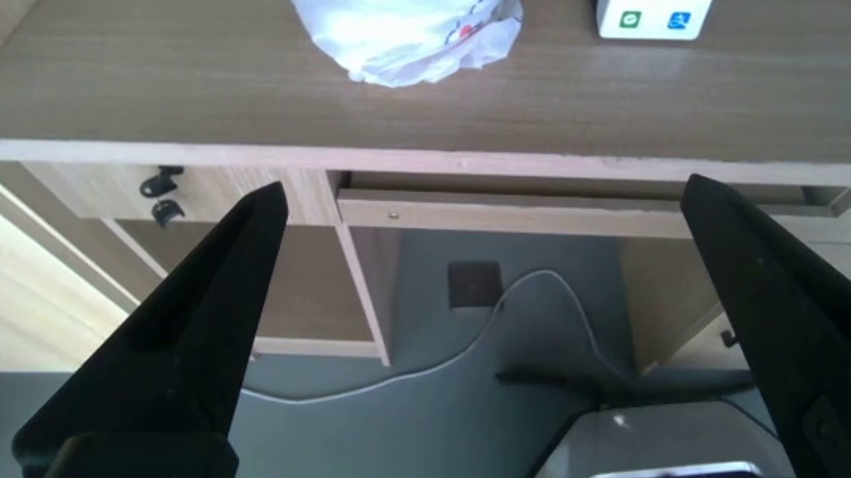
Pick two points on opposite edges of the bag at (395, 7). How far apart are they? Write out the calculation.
True size ≈ 20.0 cm
Endpoints: (296, 7), (521, 7)
Size in pixels = 521 - 296 = 225 px
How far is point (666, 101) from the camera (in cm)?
45.6
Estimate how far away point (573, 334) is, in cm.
105.5
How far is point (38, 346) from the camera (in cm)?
83.0
